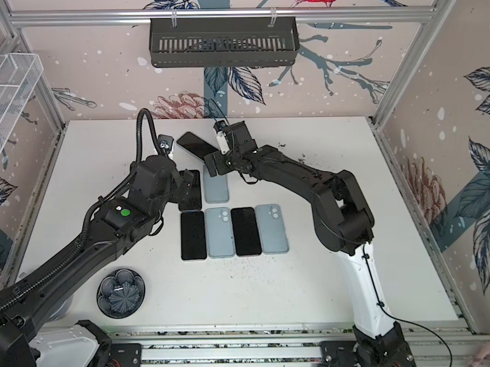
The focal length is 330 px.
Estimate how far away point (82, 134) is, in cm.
124.2
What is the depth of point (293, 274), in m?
0.89
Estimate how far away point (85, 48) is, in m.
1.07
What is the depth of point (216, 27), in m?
0.97
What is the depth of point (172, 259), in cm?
90.6
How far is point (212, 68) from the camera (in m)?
1.14
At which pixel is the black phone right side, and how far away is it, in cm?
(244, 223), 96.9 cm
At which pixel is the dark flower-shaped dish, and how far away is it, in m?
(120, 293), 0.837 m
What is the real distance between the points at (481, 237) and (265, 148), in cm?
56.3
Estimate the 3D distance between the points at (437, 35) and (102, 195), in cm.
104.1
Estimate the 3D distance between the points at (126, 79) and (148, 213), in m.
0.69
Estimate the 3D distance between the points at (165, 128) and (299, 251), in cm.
64.6
